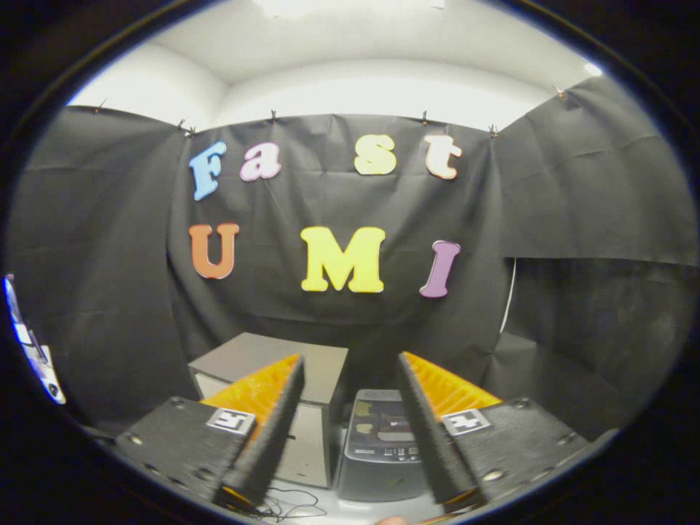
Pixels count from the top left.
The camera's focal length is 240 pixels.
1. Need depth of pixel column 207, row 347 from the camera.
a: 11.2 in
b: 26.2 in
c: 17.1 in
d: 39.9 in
d
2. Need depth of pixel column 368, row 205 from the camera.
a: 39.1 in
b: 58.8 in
a
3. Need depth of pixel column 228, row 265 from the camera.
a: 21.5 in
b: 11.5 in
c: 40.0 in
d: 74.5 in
c
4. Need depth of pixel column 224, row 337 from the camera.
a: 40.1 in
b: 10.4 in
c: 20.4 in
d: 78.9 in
a
